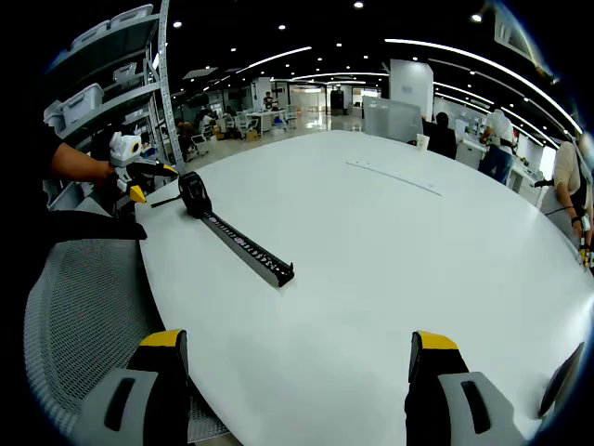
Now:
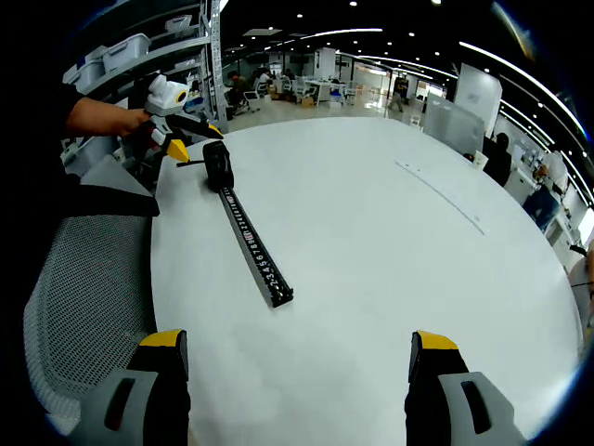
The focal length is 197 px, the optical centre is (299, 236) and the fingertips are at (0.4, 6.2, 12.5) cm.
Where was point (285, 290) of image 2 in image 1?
[285, 268]
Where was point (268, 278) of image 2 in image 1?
[268, 264]
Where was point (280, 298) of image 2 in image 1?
[283, 276]
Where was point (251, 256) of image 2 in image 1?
[247, 253]
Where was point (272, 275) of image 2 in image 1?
[270, 262]
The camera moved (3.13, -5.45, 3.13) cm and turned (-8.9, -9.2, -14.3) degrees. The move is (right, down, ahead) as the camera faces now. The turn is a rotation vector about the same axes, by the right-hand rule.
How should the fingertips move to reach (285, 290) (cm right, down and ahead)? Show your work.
Match in image 1: (285, 268)
Lens distortion: small
Without the rotation = (285, 268) rotated by (8.9, 9.2, 14.3) degrees = (313, 237)
Disparity in y = 237 - 290 = -53 px
Pixels from centre = 237 - 236 = 1 px
Depth = (focal length × move down - pixels from centre × move ahead) / disparity = (197 × (-5.45) - 1 × 3.13) / (-53) = (-1073.65 - 3.13) / (-53) = -1076.78 / (-53) = 20.3 cm
Right of the camera ≈ -1.5 cm
Down from the camera ≈ 5.7 cm
Offset = (right, down, depth) - fingertips = (-1.5, 5.7, 20.3) - (0.4, 6.2, 12.5) = (-1.9, -0.5, 7.8) cm
Between the fingers? no
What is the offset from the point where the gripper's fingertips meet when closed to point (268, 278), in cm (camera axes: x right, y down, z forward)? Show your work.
Match in image 1: (268, 264)
Lens distortion: small
Without the rotation = (268, 264) rotated by (8.9, 9.2, 14.3) degrees = (298, 229)
Disparity in y = 229 - 278 = -49 px
Pixels from centre = 229 - 236 = -7 px
Depth = (focal length × move down - pixels from centre × move ahead) / disparity = (197 × (-5.45) - (-7) × 3.13) / (-49) = (-1073.65 - (-21.91)) / (-49) = -1051.74 / (-49) = 21.5 cm
Right of the camera = (x - centre x) × depth / focal length = (268 - 299) × 21.5 / 197 = -3.4 cm
Down from the camera = (y - centre y) × depth / focal length = (278 - 236) × 21.5 / 197 = 4.6 cm
Offset = (right, down, depth) - fingertips = (-3.4, 4.6, 21.5) - (0.4, 6.2, 12.5) = (-3.8, -1.6, 9.0) cm
Between the fingers? no
